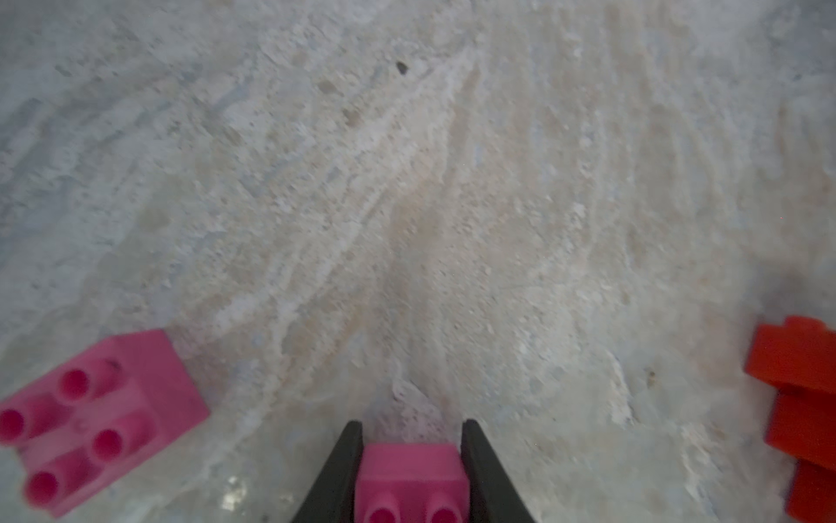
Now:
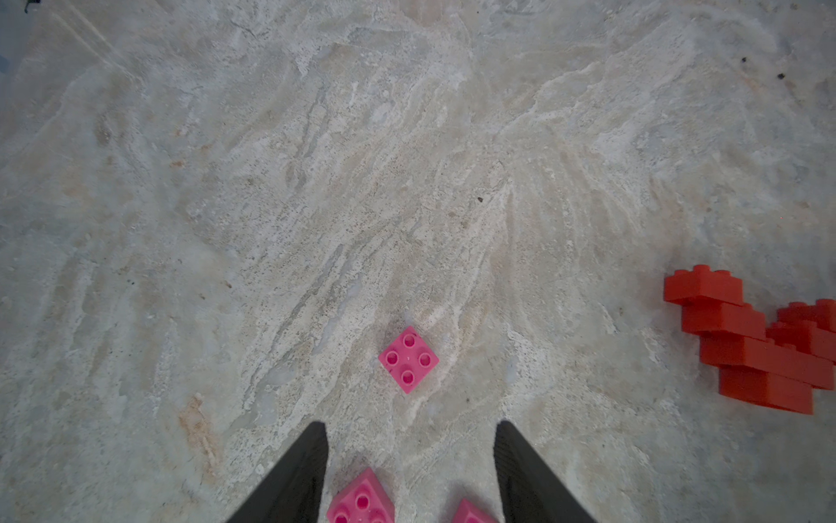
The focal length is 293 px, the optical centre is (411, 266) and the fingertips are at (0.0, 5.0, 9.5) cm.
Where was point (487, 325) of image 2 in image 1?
[350, 358]
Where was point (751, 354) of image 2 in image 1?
out of view
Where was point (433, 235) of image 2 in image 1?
[270, 126]
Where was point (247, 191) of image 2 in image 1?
out of view
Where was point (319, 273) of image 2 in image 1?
out of view
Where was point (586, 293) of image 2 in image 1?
[588, 328]
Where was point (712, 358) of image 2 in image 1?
[808, 515]
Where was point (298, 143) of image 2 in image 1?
out of view
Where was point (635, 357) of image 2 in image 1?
[658, 481]
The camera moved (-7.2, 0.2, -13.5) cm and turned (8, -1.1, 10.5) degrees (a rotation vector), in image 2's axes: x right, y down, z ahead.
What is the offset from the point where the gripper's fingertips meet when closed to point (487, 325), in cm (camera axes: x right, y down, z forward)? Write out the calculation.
Match in image 1: (350, 358)
Lens distortion: small
With the camera's turn undone = (350, 358) rotated by (-8, 1.1, -10.5) degrees = (375, 415)
Shift in x = 375 - 487 = -112 px
Pixels from centre = 375 - 411 = -36 px
Depth = (focal length * move right - pixels from centre * move ahead) / shift = (293 * (-7.2) - (-36) * (-13.5)) / (-112) = (-2109.6 - 486) / (-112) = -2595.6 / (-112) = 23.2 cm
Right of the camera ~ 6.0 cm
Down from the camera ~ 4.4 cm
Offset = (right, down, depth) - fingertips = (6.0, 4.4, 23.2) - (0.0, 5.0, 9.5) = (6.0, -0.6, 13.7) cm
Would the fingertips close on that exact spot? no
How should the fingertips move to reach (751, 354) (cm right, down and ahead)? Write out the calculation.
Match in image 1: out of view, so can't triangulate
Estimated depth ~ 20.3 cm
Right of the camera ~ 23.6 cm
Down from the camera ~ 5.7 cm
Offset = (right, down, depth) - fingertips = (23.6, 5.7, 20.3) - (0.0, 5.0, 9.5) = (23.6, 0.7, 10.8) cm
Would the fingertips close on that exact spot? no
